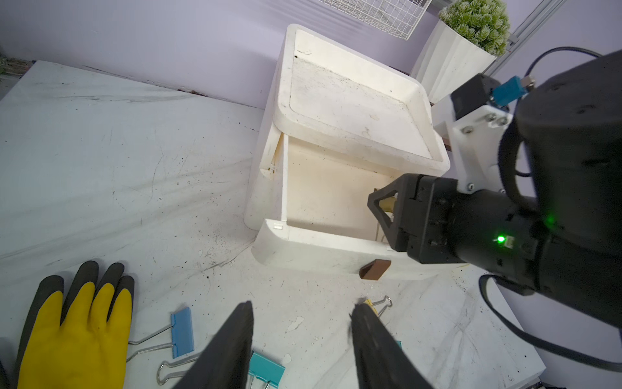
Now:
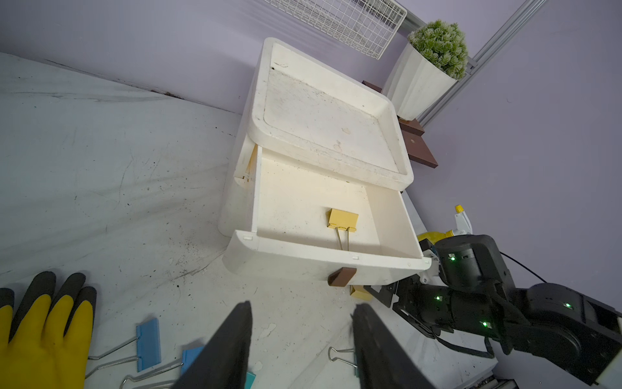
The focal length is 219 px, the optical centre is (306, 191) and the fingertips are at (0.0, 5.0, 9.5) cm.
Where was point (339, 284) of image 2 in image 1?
[372, 277]
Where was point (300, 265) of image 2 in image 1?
[331, 256]
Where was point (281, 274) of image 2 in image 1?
[311, 265]
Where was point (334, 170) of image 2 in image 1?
[363, 157]
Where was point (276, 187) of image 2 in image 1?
[302, 178]
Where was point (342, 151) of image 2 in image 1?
[371, 137]
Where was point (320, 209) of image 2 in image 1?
[348, 200]
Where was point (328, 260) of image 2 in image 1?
[361, 251]
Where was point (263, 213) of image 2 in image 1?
[290, 204]
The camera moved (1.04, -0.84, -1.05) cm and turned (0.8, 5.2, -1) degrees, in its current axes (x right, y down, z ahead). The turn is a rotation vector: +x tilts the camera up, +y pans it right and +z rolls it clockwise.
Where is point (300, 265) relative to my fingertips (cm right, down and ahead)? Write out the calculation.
Match in image 1: (331, 256)
Lens distortion: small
Corrected for the turn = (331, 256) rotated by (-0.8, -5.2, 1) degrees = (310, 259)
Disparity in x = 310 - 300 = 10 px
Pixels from centre = 310 - 306 = 4 px
Depth = (focal length * move right - pixels from centre * move ahead) / disparity = (219 * 1.04 - 4 * (-1.05)) / 10 = (227.76 - (-4.2)) / 10 = 231.96 / 10 = 23.2 cm
Right of the camera ~ -0.6 cm
Down from the camera ~ 7.4 cm
From the fingertips = (right, down, depth) - fingertips = (-0.6, 7.4, 23.2) - (0.0, 5.0, 9.5) = (-0.6, 2.4, 13.7) cm
Would the fingertips close on that exact spot? no
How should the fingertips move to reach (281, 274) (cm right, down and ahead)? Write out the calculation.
Match in image 1: (311, 265)
Lens distortion: small
Corrected for the turn = (311, 265) rotated by (-0.8, -5.2, 1) degrees = (290, 269)
Disparity in x = 290 - 281 = 9 px, too small to triangulate
Estimated depth ~ 24.7 cm
Right of the camera ~ -2.8 cm
Down from the camera ~ 8.8 cm
From the fingertips = (right, down, depth) - fingertips = (-2.8, 8.8, 24.7) - (0.0, 5.0, 9.5) = (-2.8, 3.8, 15.2) cm
Would the fingertips close on that exact spot? no
